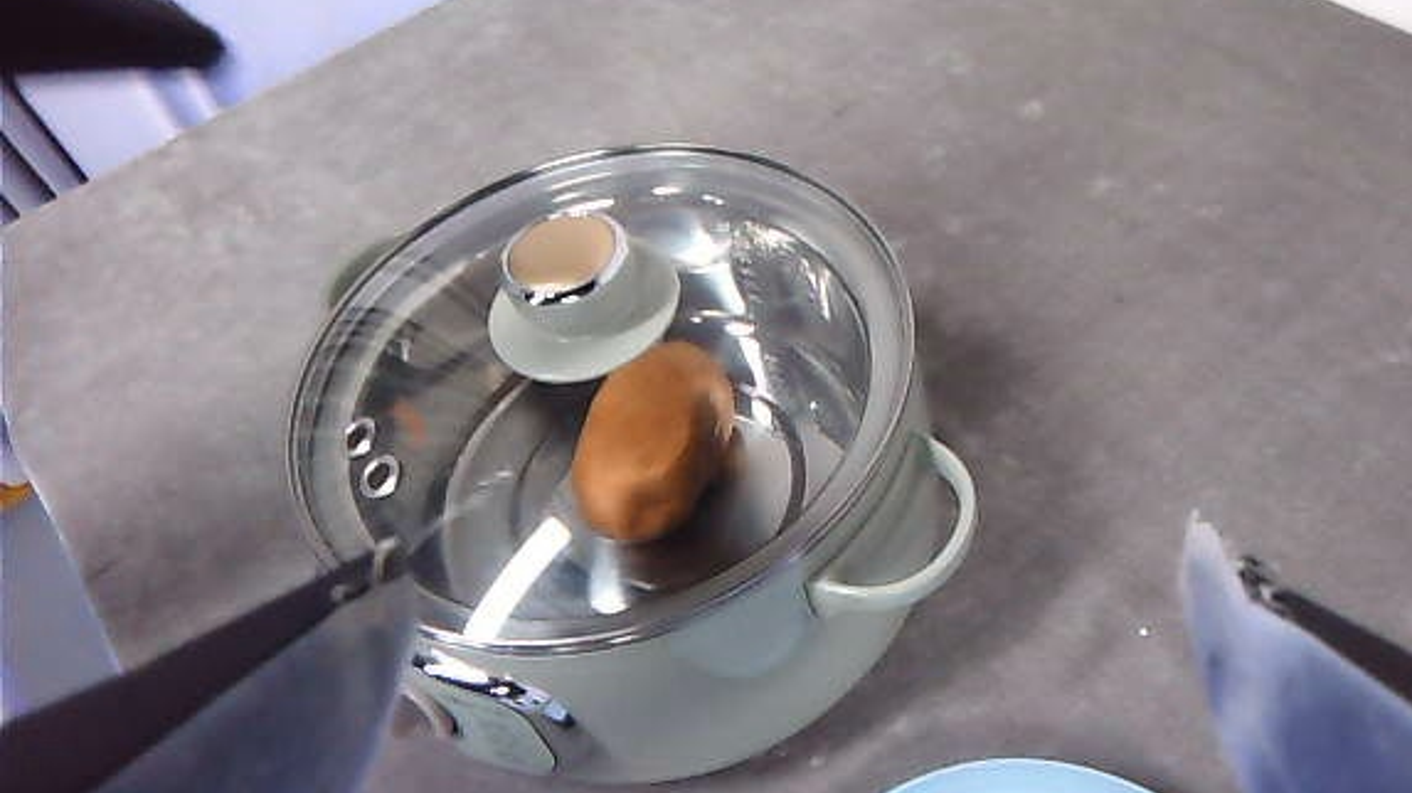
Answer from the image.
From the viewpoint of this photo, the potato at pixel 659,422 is 44 centimeters away.
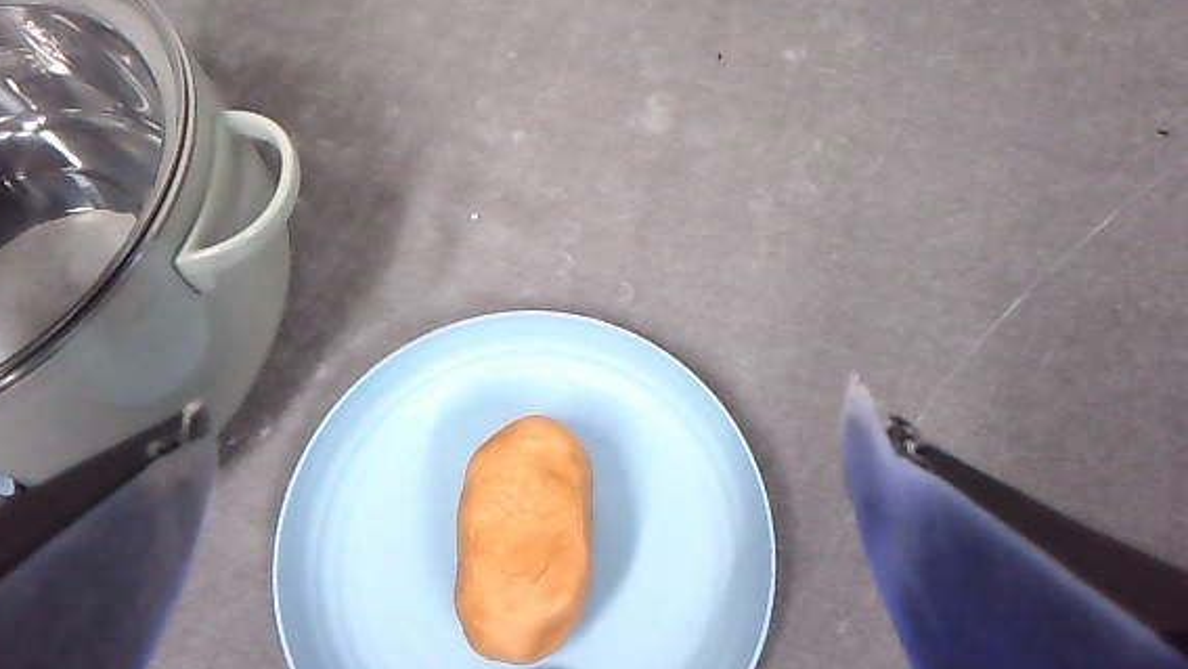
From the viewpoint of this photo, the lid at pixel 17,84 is 43 centimeters away.
